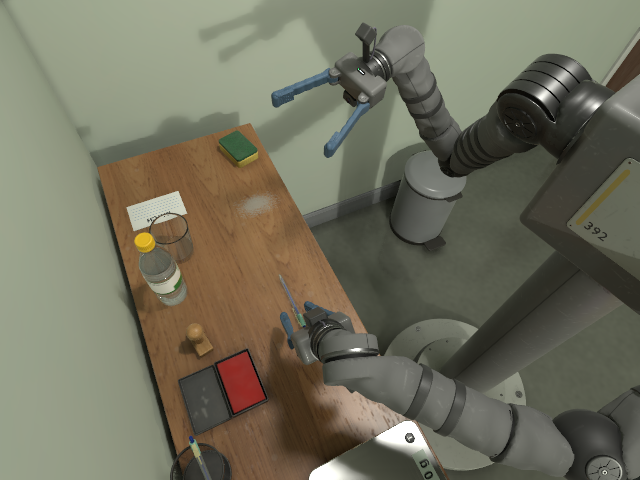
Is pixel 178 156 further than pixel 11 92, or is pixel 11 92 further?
pixel 178 156

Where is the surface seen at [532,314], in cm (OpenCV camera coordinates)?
(45.7, 16.0, 92.6)

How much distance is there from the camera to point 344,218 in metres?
2.038

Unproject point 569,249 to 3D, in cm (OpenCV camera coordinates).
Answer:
(41.8, 1.6, 72.1)

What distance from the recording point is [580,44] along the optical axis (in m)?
1.829

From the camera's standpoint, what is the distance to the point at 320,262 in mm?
985

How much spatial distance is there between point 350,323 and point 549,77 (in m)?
0.480

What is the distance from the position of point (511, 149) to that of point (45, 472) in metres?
0.778

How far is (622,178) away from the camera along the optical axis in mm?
587

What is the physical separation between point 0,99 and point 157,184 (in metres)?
0.491

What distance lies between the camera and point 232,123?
132.6cm

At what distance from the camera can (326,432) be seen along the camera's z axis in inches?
31.22

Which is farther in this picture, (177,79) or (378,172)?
(378,172)

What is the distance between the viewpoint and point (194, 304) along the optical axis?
91.7 cm

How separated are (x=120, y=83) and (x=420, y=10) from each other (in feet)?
2.915

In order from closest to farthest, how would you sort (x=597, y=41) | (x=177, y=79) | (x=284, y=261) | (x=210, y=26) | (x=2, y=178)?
(x=2, y=178) → (x=284, y=261) → (x=210, y=26) → (x=177, y=79) → (x=597, y=41)

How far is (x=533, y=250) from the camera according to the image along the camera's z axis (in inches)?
78.25

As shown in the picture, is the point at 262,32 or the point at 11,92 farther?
the point at 262,32

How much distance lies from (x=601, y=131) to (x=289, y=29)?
852 mm

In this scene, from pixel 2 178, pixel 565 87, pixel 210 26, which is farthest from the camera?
pixel 210 26

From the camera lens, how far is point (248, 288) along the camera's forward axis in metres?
0.942

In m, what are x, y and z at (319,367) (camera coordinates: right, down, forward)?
(-0.001, 0.254, 0.857)

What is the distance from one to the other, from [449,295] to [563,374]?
0.516 meters
